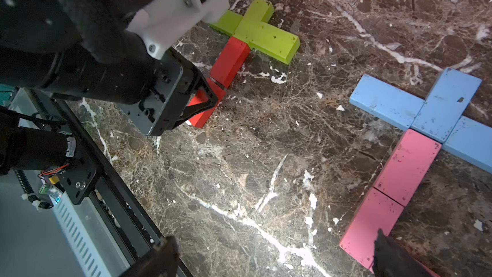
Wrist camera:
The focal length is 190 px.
**relative position of the lime green block @ x=227, y=23 wrt fingertips in gripper coords
Reply in plain English.**
The move that takes the tool tip to the lime green block @ x=227, y=23, in its own frame, is 6.9 centimetres left, 9.5 centimetres up and 25.1 centimetres forward.

**In the hand cam, gripper up or down to aim squarely at the red block @ x=235, y=52? Reply in plain English.**
In the camera picture, the vertical way to aim at the red block @ x=235, y=52 is up.

**Robot, how far are your fingertips from the pink block @ x=410, y=161? Reply in plain English.**
The distance from the fingertips to the pink block @ x=410, y=161 is 14.9 centimetres.

**Is the red block @ x=235, y=52 left or right of the gripper, and by how much? Reply in plain English.**
Centering the tool tip on the red block @ x=235, y=52 calls for a sideways translation of 5.5 centimetres left.

**In the approach direction, what's the distance between the fingertips and the red block @ x=235, y=52? Reply in plain English.**
The axial distance from the jaws to the red block @ x=235, y=52 is 21.8 centimetres.

